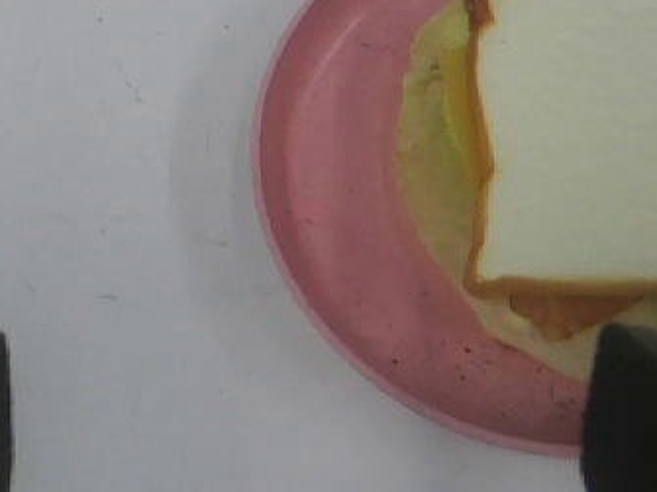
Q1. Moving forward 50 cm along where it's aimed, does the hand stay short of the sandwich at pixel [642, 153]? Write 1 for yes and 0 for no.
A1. 0

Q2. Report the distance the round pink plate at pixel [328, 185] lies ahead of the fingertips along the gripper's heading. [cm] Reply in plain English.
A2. Still 23.3 cm.

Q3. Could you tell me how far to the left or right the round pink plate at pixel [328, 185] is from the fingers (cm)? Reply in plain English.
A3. Just about 1.6 cm right.

